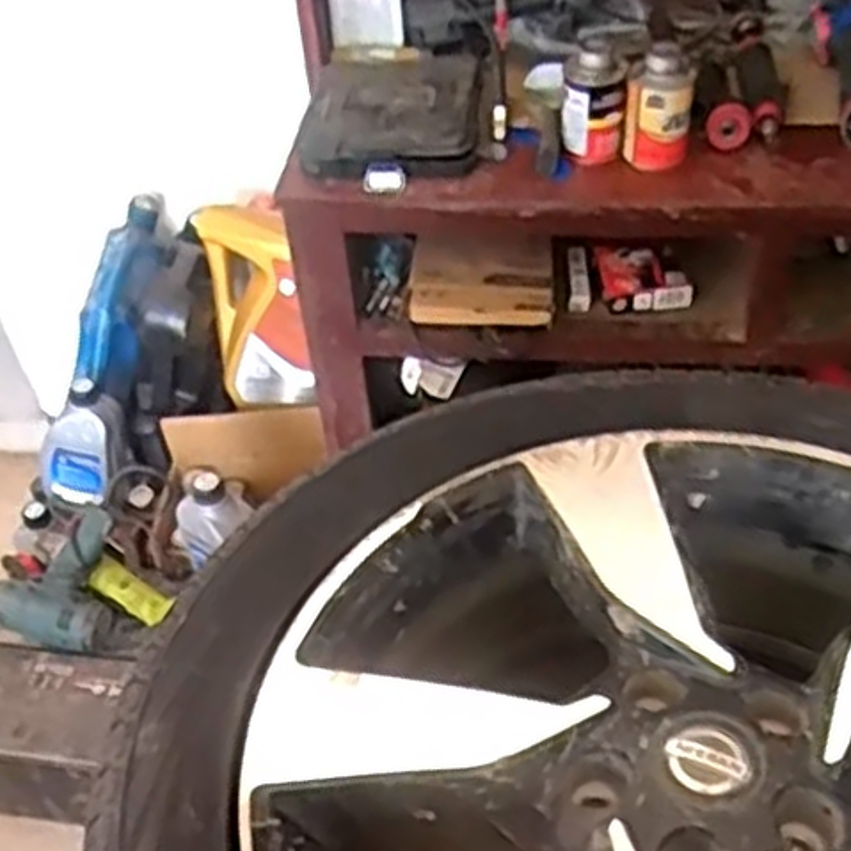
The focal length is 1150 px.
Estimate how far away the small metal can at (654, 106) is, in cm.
117.7
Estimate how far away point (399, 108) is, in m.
1.25
